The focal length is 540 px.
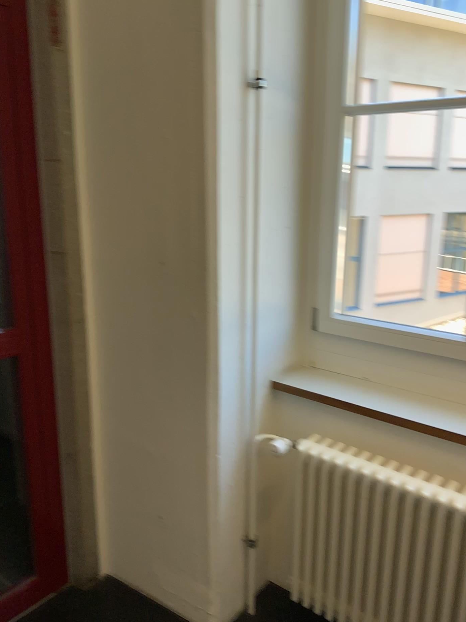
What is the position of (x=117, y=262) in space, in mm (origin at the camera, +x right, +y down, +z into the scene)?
(-396, -166, 1836)

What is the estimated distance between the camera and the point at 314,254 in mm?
2016

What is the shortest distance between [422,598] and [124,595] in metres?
1.15

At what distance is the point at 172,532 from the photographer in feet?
6.41

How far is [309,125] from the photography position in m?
1.93

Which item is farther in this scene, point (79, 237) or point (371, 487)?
point (79, 237)

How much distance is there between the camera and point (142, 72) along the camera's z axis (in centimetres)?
162

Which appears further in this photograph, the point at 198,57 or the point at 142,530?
the point at 142,530

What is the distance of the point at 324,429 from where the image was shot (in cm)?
188

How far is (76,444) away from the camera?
2059 mm

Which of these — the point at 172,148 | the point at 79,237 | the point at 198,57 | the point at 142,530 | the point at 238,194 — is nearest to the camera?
the point at 198,57

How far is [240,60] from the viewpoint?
1.63 m

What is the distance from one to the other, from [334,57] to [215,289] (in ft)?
2.98

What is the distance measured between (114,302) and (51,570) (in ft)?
3.64

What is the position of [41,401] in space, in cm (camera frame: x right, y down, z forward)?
(-70, 33, 197)

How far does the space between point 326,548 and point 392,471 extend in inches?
14.9

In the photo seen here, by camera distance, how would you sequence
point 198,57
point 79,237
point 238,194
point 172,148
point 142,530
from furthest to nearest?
point 142,530, point 79,237, point 238,194, point 172,148, point 198,57

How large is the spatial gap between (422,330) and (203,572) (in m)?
1.14

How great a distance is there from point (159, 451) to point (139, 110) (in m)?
1.14

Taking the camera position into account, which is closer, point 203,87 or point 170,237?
point 203,87

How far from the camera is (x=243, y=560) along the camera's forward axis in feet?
6.99

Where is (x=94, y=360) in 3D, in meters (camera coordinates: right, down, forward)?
(-0.52, 0.19, 2.00)

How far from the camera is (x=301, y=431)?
1942 millimetres
